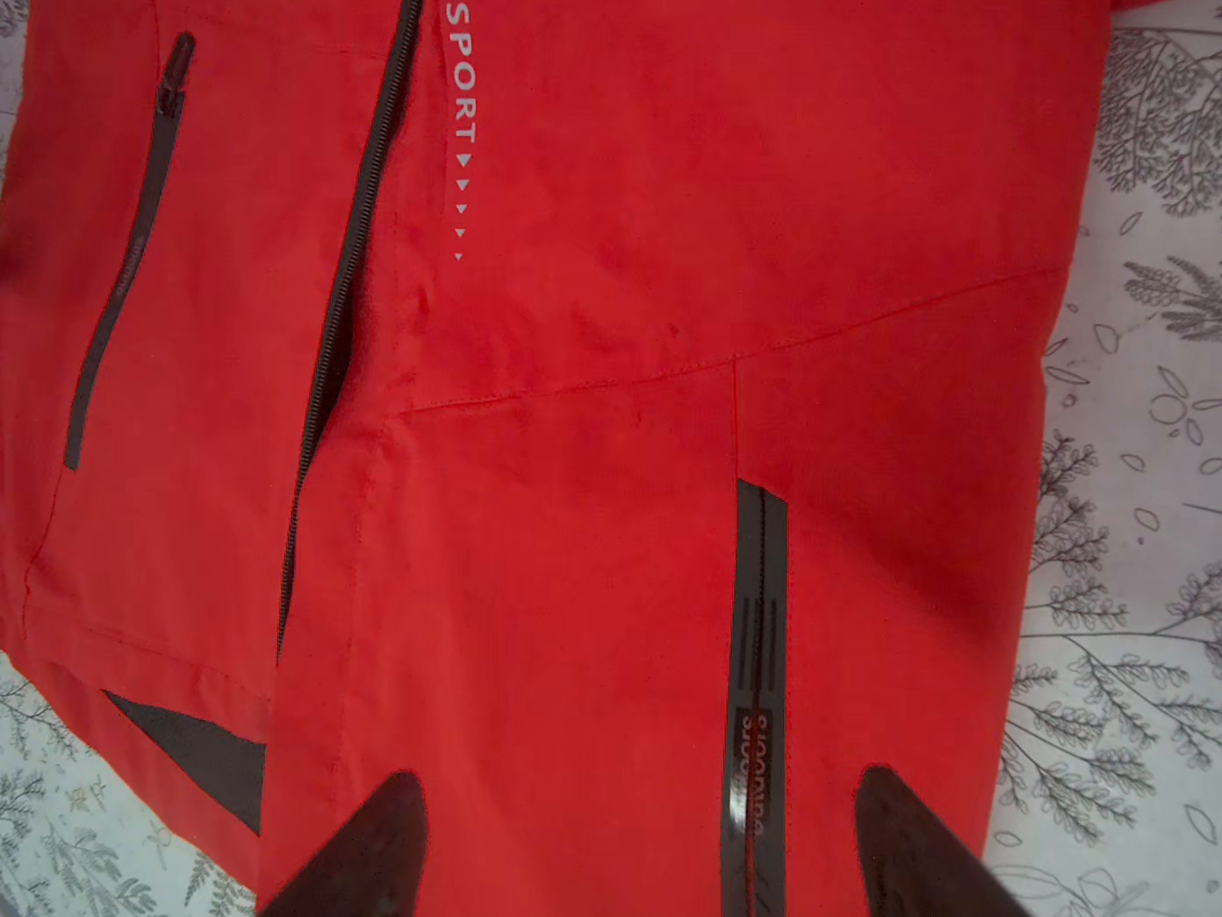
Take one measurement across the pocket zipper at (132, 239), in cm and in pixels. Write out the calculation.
Real span ~ 20.1 cm
Endpoints: (70, 469), (190, 32)
Span in pixels = sqrt((190 - 70)**2 + (469 - 32)**2) = 453 px
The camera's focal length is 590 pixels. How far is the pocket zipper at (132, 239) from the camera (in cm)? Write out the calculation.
Distance from the camera = focal length * real span / span in pixels = 590 * 20.1 / 453 = 26.2 cm
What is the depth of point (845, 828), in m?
0.169
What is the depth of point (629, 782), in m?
0.172
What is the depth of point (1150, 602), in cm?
16.5
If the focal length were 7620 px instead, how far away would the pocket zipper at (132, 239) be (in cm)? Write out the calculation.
Distance from the camera = focal length * real span / span in pixels = 7620 * 20.1 / 453 = 338.1 cm
